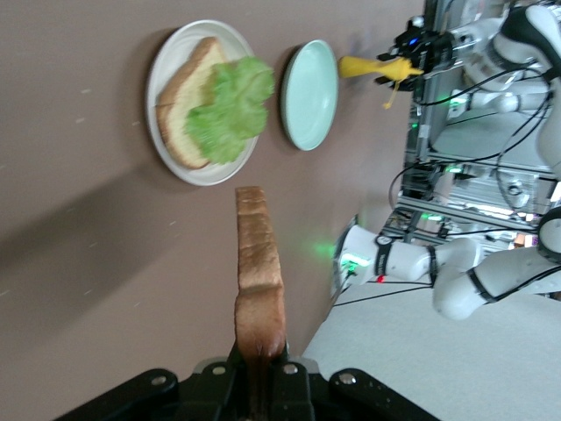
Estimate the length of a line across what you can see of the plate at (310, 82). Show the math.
True span ~ 20.3 cm
Opposite edges: (303, 149), (315, 39)
Span in the image = sqrt((315 - 303)**2 + (149 - 39)**2) = 111 px
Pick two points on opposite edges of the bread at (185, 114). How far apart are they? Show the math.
True span ~ 14.7 cm
Opposite edges: (178, 161), (198, 44)
Span in the image = sqrt((198 - 178)**2 + (161 - 44)**2) = 119 px
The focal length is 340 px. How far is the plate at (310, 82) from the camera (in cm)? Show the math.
Distance = focal length * true span / span in the image = 340 * 20.3 / 111 = 62.2 cm
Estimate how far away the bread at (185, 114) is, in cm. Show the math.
Distance = focal length * true span / span in the image = 340 * 14.7 / 119 = 42.0 cm
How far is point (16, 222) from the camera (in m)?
0.30
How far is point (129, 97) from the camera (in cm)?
36.1
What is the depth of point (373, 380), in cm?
10.8
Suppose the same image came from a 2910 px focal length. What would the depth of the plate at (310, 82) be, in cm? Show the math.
Distance = focal length * true span / span in the image = 2910 * 20.3 / 111 = 532.2 cm
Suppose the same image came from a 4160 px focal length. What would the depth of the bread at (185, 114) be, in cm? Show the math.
Distance = focal length * true span / span in the image = 4160 * 14.7 / 119 = 513.9 cm
